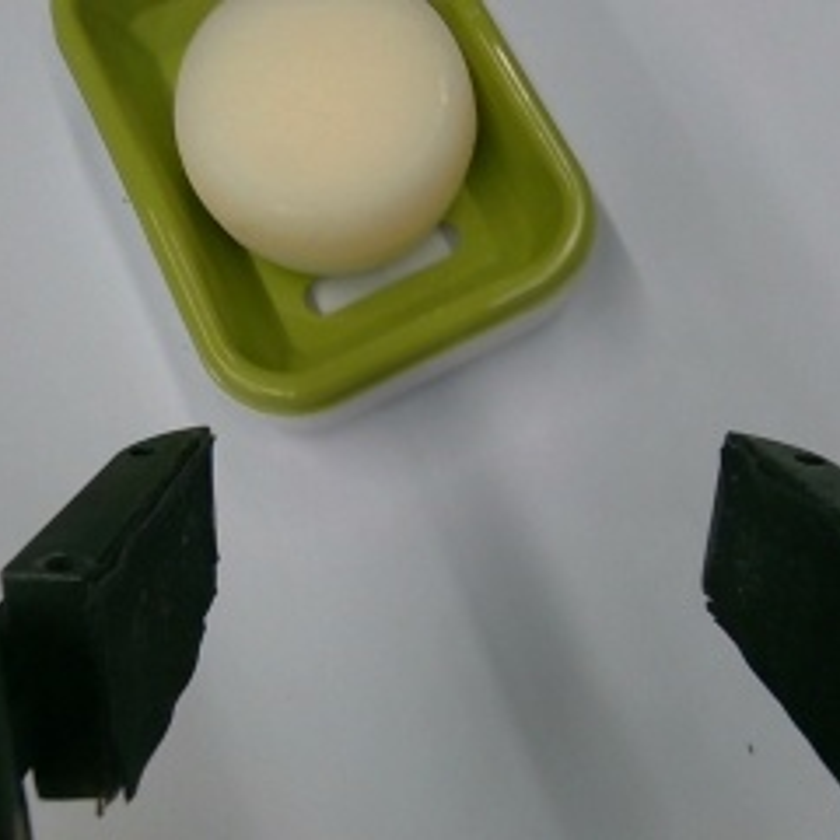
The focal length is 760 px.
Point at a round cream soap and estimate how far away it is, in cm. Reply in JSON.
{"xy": [323, 82], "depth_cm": 16.0}
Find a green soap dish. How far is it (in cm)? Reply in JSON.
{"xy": [243, 309], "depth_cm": 17.9}
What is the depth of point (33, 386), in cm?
20.3
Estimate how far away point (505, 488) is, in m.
0.191
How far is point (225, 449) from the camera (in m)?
0.197
